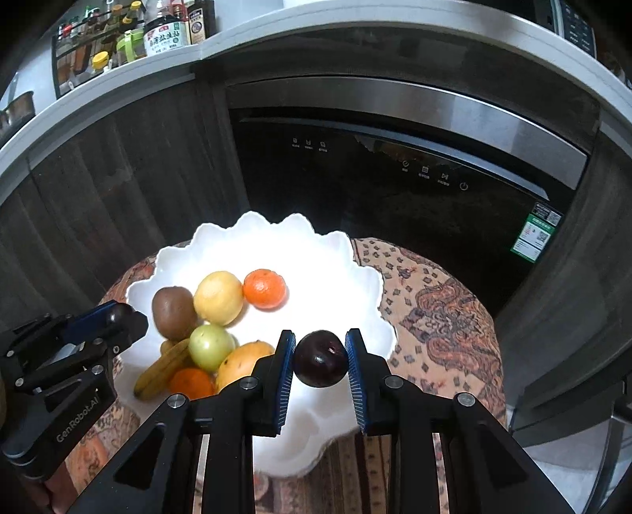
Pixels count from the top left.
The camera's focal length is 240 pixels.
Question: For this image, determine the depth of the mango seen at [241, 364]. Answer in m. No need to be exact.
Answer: 0.19

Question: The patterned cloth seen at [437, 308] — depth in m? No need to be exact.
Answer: 0.27

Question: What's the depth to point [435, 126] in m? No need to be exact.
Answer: 0.23

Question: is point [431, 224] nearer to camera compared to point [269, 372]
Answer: no

